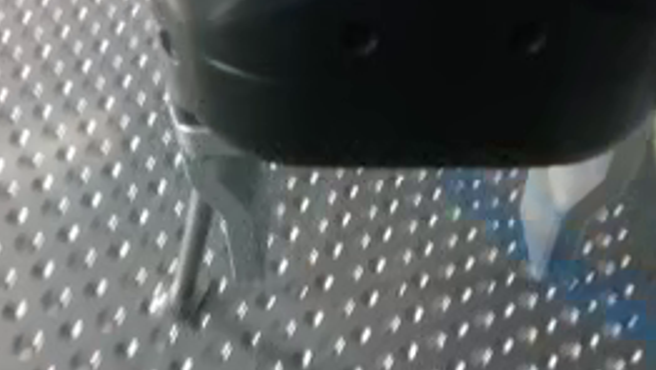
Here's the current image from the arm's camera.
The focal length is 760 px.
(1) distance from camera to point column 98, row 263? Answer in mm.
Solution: 289
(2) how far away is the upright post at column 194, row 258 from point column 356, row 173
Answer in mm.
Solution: 120
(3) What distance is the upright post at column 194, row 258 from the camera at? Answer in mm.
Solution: 269
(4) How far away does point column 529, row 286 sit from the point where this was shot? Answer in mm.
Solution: 343
